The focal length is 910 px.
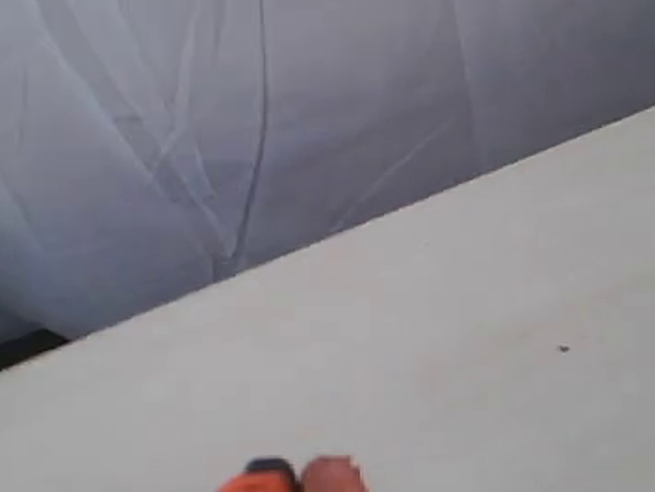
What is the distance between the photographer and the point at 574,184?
68.9 cm

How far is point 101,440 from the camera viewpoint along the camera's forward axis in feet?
1.892

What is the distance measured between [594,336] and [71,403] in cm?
34.3

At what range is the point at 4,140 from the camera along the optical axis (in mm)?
725

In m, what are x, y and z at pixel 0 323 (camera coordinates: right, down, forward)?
(-0.331, 0.079, 0.914)

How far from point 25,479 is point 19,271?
0.291 m

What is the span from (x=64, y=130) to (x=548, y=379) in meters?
0.430

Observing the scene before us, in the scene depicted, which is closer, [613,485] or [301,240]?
[613,485]

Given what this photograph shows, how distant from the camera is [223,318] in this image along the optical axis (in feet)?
2.134

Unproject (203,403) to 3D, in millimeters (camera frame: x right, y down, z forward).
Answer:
(-80, 102, 584)

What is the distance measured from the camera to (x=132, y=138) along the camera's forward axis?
0.756 m

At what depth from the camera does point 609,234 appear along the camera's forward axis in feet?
2.075

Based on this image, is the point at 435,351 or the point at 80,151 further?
the point at 80,151

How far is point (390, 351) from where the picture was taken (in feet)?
1.917

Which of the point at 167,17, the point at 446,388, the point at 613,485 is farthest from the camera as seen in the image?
the point at 167,17

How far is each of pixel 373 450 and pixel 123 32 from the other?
0.383 m

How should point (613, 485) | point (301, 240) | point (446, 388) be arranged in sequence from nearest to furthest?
point (613, 485) < point (446, 388) < point (301, 240)

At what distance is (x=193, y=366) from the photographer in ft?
2.017

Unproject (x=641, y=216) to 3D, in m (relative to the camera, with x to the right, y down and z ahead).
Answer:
(0.215, -0.020, 0.642)

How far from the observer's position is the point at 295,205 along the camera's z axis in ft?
2.770

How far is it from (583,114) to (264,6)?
0.342m

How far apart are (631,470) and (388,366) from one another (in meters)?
0.158
